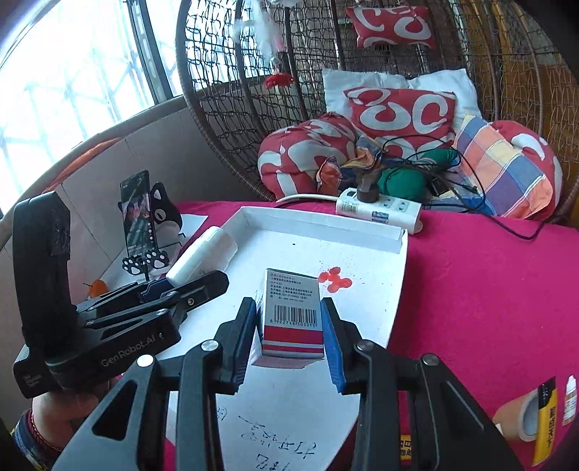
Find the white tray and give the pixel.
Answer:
(398, 253)

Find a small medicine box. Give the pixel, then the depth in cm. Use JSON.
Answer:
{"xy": [291, 319], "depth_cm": 10.7}

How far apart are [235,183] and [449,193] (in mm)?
673

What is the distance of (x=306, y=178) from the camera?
402 mm

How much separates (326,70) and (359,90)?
0.172m

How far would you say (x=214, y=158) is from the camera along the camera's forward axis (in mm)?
669

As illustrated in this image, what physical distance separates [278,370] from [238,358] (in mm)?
141

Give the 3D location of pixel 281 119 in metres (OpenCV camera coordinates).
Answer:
(-0.018, -0.384, 0.612)

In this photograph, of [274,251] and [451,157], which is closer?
[274,251]

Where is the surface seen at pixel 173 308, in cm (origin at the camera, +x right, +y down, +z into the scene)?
(-6.5, 3.7, 11.3)

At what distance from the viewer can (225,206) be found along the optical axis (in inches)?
17.70

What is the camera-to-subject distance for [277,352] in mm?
95

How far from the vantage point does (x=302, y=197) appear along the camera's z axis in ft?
1.290

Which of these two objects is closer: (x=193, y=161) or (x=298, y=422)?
(x=298, y=422)

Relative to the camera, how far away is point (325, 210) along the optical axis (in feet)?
1.171

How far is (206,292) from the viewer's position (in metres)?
0.147

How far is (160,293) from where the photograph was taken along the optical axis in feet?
0.527

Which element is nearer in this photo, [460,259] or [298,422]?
[298,422]

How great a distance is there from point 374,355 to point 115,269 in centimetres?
52.8
